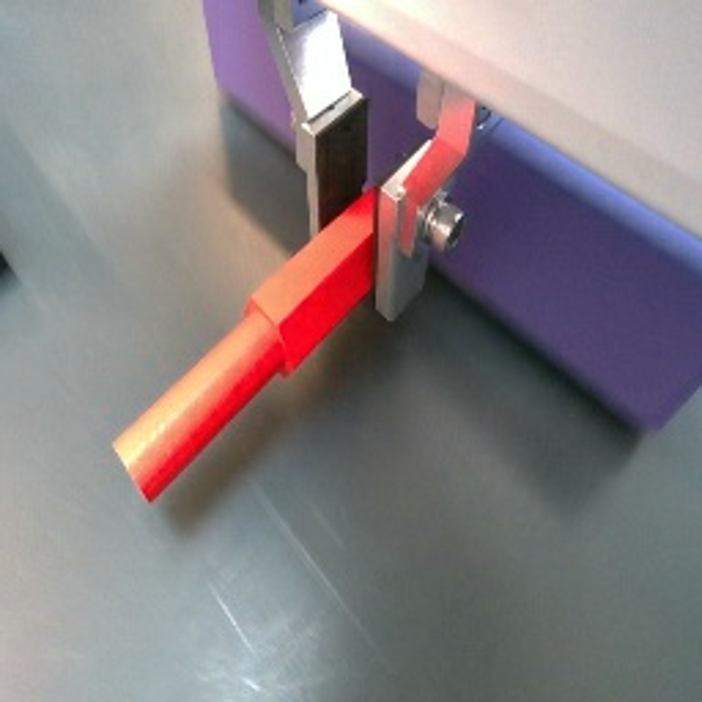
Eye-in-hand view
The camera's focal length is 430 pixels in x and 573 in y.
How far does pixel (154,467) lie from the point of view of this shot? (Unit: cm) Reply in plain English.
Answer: Relative to the camera, pixel (154,467) sits at a depth of 11.3 cm.
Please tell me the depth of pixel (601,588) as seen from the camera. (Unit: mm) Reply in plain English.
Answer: The depth of pixel (601,588) is 119 mm.
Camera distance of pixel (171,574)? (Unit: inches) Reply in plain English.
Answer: Looking through the camera, pixel (171,574) is about 4.7 in away.
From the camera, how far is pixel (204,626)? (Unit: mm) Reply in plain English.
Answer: The distance between the lens and pixel (204,626) is 113 mm.
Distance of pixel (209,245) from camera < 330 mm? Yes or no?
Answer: yes
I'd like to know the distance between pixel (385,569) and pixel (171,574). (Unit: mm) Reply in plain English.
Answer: The real-world distance between pixel (385,569) and pixel (171,574) is approximately 60 mm.
